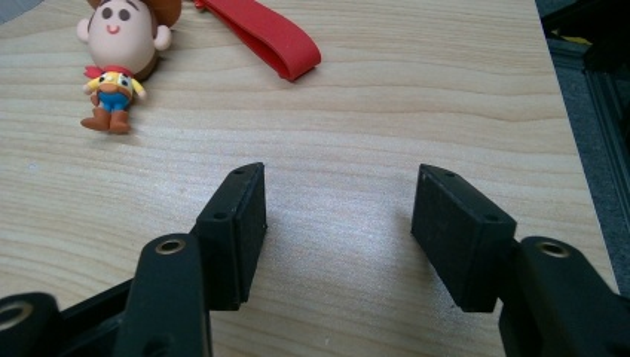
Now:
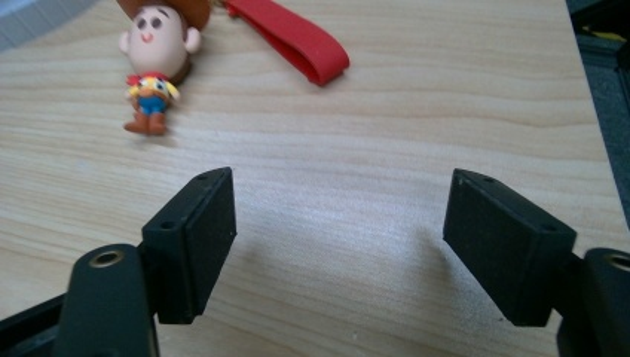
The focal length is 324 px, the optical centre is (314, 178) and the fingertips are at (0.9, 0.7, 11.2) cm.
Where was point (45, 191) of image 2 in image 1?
out of view
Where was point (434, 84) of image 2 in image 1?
[407, 79]
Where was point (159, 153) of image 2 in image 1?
[120, 153]
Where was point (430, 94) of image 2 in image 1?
[403, 89]
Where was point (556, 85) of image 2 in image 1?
[527, 80]
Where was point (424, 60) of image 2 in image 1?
[396, 55]
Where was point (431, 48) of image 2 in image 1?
[404, 43]
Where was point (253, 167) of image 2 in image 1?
[221, 165]
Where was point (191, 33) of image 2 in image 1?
[161, 29]
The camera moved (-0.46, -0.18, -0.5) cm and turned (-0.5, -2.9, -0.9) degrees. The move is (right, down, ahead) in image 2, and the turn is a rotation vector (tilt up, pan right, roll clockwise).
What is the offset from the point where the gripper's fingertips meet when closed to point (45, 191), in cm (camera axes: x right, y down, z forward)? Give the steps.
Same point in image 1: out of view, so can't triangulate
Depth by eye ≈ 12.4 cm
Right of the camera = (x − centre x) × depth ÷ focal length = (45 − 314) × 12.4 ÷ 324 = -10.3 cm
Down from the camera = (y − centre y) × depth ÷ focal length = (191 − 178) × 12.4 ÷ 324 = 0.5 cm
Offset = (right, down, depth) − fingertips = (-10.3, 0.5, 12.4) − (0.9, 0.7, 11.2) = (-11.2, -0.2, 1.2) cm
Between the fingers? no
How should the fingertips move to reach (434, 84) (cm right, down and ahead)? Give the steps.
Same point in image 1: (407, 79)
Lens distortion: small
Without the rotation = (407, 79) rotated by (0.5, 2.9, 0.9) degrees = (427, 76)
Parallax in y = 76 − 84 = -8 px, too small to triangulate
Depth by eye ≈ 14.5 cm
Right of the camera = (x − centre x) × depth ÷ focal length = (434 − 314) × 14.5 ÷ 324 = 5.4 cm
Down from the camera = (y − centre y) × depth ÷ focal length = (84 − 178) × 14.5 ÷ 324 = -4.2 cm
Offset = (right, down, depth) − fingertips = (5.4, -4.2, 14.5) − (0.9, 0.7, 11.2) = (4.5, -4.9, 3.3) cm
Between the fingers? no
